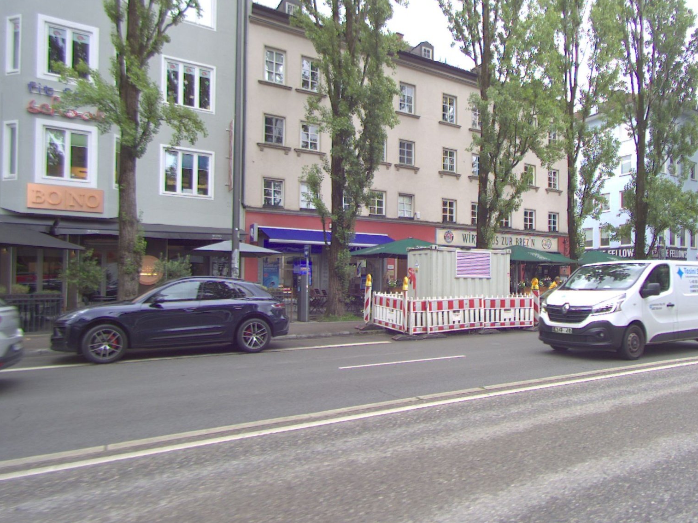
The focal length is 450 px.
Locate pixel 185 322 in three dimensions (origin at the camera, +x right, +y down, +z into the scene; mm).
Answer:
(-3330, 1205, 9609)

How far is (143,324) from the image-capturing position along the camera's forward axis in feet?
30.4

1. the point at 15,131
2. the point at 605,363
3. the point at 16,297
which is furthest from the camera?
the point at 15,131

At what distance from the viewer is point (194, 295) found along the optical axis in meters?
9.75

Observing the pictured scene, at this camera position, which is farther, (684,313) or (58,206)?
(58,206)

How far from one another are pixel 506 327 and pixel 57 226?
53.7 ft

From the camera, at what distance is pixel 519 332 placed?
42.0ft

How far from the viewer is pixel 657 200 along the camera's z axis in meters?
25.1

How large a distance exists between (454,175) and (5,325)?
80.4ft

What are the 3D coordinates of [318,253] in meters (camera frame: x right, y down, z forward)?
(-1.53, -0.39, 23.58)

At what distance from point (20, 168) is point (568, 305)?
62.5 feet

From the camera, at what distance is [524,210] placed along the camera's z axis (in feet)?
99.9

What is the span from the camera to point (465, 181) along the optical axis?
91.5ft

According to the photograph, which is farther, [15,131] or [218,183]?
[218,183]

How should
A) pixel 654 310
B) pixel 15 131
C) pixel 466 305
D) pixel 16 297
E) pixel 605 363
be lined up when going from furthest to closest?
pixel 15 131 → pixel 466 305 → pixel 654 310 → pixel 605 363 → pixel 16 297

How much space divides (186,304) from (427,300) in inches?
251

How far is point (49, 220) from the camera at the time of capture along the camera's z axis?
18.5 m

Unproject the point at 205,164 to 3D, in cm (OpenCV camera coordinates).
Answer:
(-647, -425, 2128)

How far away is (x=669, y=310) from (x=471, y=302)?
541 cm

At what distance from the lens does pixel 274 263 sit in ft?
74.4

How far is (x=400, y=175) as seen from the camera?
1017 inches

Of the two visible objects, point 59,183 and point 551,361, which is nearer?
point 551,361

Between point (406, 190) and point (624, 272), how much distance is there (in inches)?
642
